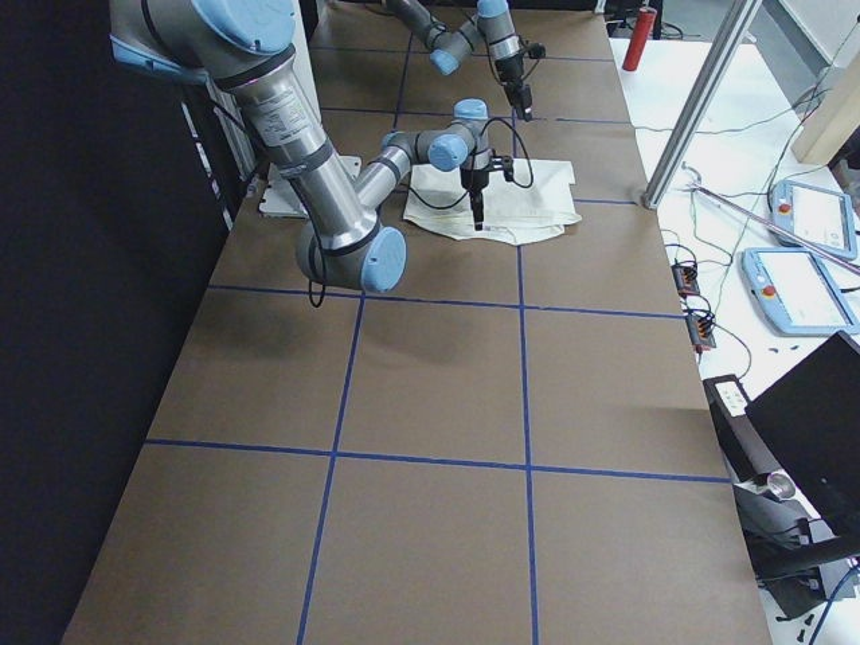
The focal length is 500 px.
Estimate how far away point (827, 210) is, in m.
1.55
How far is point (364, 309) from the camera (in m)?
1.23
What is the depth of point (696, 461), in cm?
101.0
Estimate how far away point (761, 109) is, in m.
1.90
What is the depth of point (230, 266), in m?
1.30
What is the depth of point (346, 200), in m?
0.78
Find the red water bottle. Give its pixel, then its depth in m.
(640, 36), 1.954 m
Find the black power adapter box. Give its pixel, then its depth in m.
(747, 454), 1.067 m
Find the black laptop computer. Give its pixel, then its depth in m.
(808, 421), 0.876 m
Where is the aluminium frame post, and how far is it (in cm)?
(738, 23), 101.9 cm
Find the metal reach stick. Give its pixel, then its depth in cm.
(763, 219), 153.1 cm
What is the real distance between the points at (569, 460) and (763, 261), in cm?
90.6
